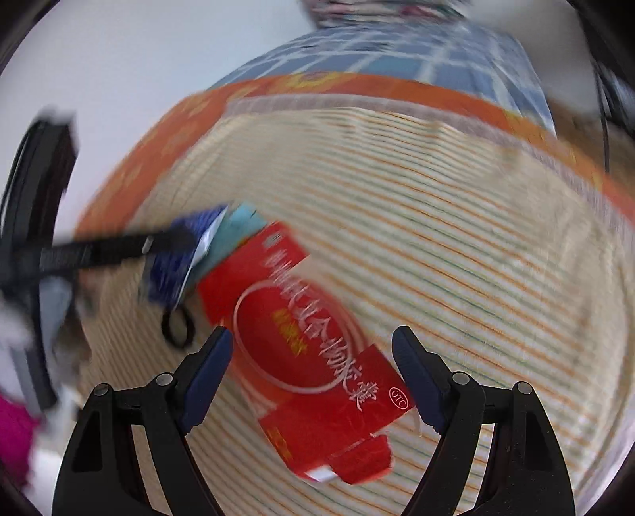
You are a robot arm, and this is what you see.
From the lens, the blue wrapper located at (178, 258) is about 15 cm away.
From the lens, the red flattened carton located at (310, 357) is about 12 cm away.
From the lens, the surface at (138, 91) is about 48 cm away.
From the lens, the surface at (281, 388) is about 11 cm away.
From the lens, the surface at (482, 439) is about 9 cm away.
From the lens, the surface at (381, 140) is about 20 cm away.
